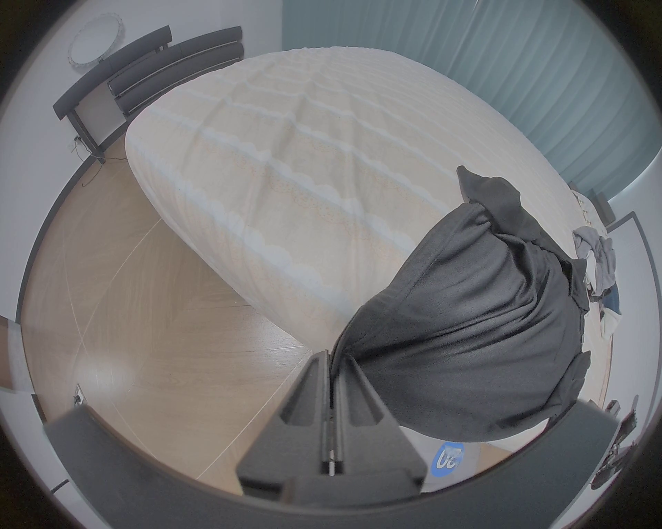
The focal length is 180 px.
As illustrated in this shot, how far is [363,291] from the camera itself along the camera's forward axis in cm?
13.7

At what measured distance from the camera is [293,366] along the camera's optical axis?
0.48 metres

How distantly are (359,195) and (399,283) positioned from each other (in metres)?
0.09

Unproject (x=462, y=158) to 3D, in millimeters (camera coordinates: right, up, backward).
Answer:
(221, 176, -227)

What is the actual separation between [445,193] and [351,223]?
0.453ft

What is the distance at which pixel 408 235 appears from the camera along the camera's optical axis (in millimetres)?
156

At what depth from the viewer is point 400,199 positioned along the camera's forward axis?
17.0 centimetres

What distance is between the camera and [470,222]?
16.2 cm

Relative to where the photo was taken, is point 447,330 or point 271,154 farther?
point 271,154

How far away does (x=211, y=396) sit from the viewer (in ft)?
1.34

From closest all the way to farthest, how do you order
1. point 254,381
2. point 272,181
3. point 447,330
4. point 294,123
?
point 447,330, point 272,181, point 294,123, point 254,381

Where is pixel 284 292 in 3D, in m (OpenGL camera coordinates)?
(-0.036, -0.023, -0.141)

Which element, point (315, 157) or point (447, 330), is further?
point (315, 157)

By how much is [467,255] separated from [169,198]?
33.5 centimetres

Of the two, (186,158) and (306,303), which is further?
(186,158)

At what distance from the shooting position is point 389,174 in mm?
181

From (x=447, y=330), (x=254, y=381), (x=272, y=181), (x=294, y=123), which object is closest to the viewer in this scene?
(x=447, y=330)

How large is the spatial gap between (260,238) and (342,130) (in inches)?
6.88

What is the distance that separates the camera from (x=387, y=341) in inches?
4.78

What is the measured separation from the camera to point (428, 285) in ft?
0.45

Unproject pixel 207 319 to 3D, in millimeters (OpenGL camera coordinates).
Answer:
(-392, -176, -490)

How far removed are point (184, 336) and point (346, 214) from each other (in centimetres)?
63.7

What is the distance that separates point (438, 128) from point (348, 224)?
0.977 feet
